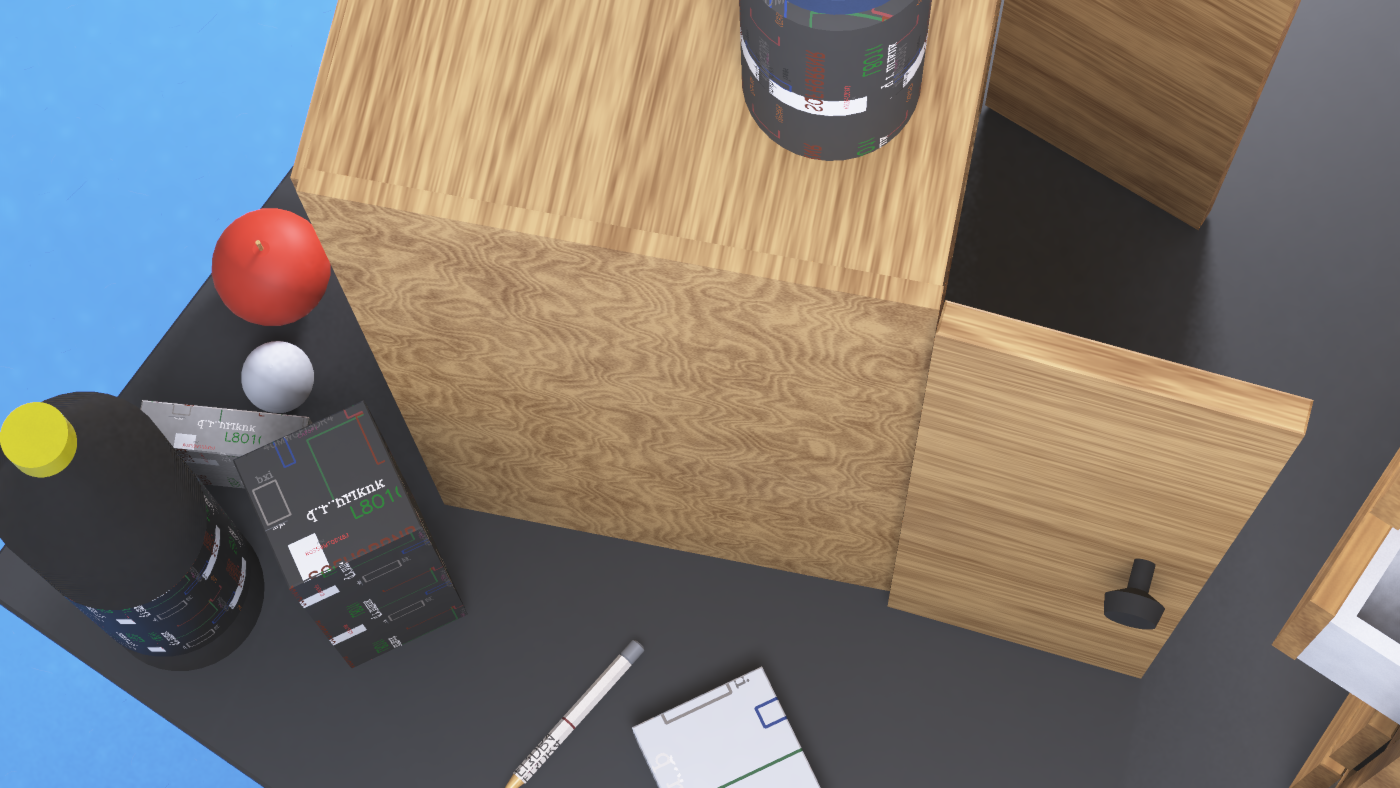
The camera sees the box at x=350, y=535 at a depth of 4 ft.
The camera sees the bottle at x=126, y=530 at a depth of 4 ft.
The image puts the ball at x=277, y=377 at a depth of 5 ft.
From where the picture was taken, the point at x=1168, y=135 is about 5 ft away.
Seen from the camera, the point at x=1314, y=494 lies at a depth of 5 ft.
